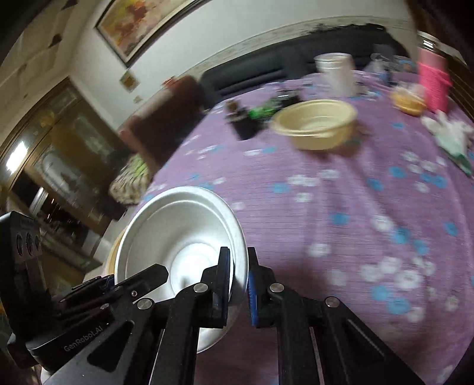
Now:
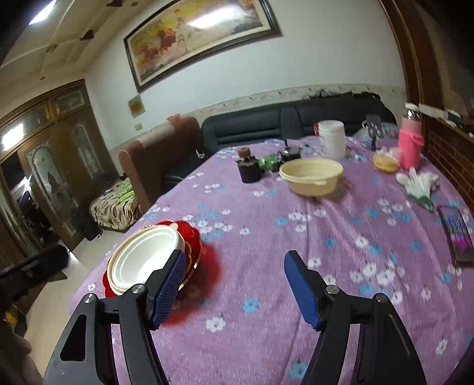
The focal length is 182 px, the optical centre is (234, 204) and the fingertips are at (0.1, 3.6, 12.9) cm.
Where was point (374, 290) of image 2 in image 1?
[392, 295]
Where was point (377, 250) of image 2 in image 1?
[402, 236]
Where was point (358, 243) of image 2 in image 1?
[377, 224]
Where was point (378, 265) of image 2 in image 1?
[401, 260]
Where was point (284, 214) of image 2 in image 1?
[283, 178]
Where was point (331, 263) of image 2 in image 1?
[341, 251]
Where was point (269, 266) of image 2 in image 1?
[267, 253]
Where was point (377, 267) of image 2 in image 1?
[400, 262]
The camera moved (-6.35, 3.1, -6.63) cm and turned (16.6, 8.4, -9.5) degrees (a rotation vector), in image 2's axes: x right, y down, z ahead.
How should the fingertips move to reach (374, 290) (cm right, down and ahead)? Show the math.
Match in image 1: (392, 295)
Lens distortion: too large to triangulate
Estimated depth ≈ 16.3 cm
Right of the camera ≈ 18.2 cm
Down from the camera ≈ 11.1 cm
From the fingertips = (right, down, depth) - fingertips = (18.2, 11.1, 16.3) - (0.1, 3.6, 12.9) = (18.1, 7.5, 3.4) cm
Is that point where the fingertips would close? no
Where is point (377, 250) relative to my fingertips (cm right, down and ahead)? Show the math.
Match in image 1: (402, 236)
Lens distortion: large, but it has little effect on this depth
With the camera's turn undone = (402, 236) rotated by (-16.6, -8.4, 9.5) degrees = (362, 314)
Shift in y = 314 - 250 = 64 px
Pixels from centre = 314 - 204 = 110 px
Depth = (focal length · move down - pixels from centre · move ahead) / shift = (182 · 3.1 - 110 · (-6.63)) / 64 = (564.2 - (-729.3)) / 64 = 1293.5 / 64 = 20.2 cm
Right of the camera ≈ 21.3 cm
Down from the camera ≈ 6.8 cm
From the fingertips = (right, down, depth) - fingertips = (21.3, 6.8, 20.2) - (0.1, 3.6, 12.9) = (21.2, 3.2, 7.3) cm
Is that point where the fingertips would close? no
